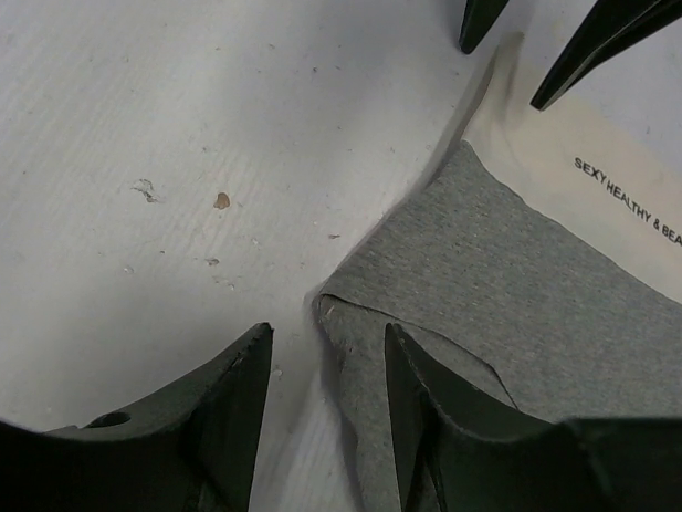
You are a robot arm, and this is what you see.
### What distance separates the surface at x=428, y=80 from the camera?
Around 208 mm.

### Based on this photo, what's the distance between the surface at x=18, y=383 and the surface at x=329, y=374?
Straight line: 107 mm.

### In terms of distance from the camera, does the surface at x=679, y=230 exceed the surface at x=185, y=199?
Yes.

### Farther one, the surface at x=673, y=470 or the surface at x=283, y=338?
The surface at x=283, y=338 is farther.

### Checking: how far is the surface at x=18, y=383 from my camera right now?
The depth is 141 mm.

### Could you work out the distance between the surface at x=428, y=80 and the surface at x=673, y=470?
Somewhere around 204 mm.

